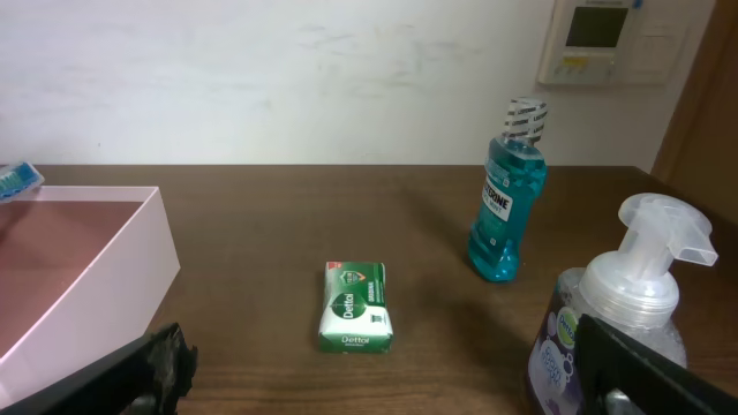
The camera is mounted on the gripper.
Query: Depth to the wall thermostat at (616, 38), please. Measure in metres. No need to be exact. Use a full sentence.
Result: The wall thermostat at (616, 38) appears at a camera distance of 0.56 m.
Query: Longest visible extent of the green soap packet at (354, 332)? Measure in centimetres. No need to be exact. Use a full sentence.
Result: The estimate for the length of the green soap packet at (354, 332) is 8 cm.
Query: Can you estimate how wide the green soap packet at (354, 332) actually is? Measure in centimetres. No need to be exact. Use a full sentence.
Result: From the image, the width of the green soap packet at (354, 332) is estimated at 5 cm.
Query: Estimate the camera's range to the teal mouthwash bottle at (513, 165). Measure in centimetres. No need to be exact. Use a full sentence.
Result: The range from the camera to the teal mouthwash bottle at (513, 165) is 33 cm.
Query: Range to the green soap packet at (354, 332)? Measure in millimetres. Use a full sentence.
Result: The depth of the green soap packet at (354, 332) is 284 mm.
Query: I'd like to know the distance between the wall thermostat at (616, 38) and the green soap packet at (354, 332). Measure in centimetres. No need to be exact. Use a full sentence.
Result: A straight line from the wall thermostat at (616, 38) to the green soap packet at (354, 332) would be 59 cm long.
